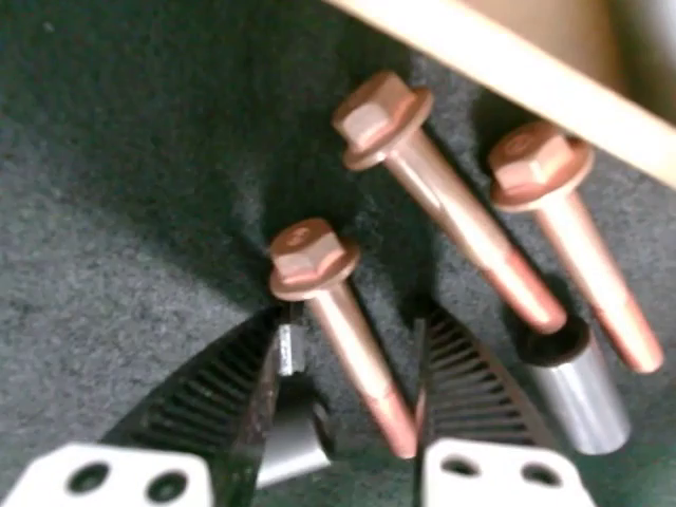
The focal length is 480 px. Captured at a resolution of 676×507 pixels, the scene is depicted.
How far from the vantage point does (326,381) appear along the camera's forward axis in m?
0.122

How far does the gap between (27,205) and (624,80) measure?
12.2 cm

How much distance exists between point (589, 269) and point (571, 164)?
25 mm

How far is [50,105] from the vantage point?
92 mm

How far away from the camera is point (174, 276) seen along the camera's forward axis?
10.7 cm

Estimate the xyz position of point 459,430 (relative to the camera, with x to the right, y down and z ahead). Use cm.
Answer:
(2.1, 3.0, 8.2)

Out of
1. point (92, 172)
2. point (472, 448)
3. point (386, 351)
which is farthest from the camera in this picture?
point (386, 351)

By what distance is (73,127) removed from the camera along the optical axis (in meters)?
0.094

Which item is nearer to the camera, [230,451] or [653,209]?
[230,451]

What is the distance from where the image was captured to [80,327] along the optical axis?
0.369ft

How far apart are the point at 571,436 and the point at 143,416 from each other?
0.104 metres

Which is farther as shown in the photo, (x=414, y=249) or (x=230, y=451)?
(x=414, y=249)

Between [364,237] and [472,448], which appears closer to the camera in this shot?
[472,448]

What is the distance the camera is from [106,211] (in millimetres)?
100

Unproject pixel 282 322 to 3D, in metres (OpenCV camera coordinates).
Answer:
(-0.013, 0.016, 0.109)

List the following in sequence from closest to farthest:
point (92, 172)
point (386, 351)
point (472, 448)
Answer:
point (472, 448) → point (92, 172) → point (386, 351)

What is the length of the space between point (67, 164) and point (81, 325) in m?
0.039

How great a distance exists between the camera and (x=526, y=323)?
11.6 centimetres

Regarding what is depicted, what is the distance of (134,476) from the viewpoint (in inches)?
2.79

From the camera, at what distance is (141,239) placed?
4.06 inches

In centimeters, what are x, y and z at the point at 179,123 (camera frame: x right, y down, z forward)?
(-3.1, -2.5, 9.3)

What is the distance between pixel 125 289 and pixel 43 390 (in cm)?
3.9
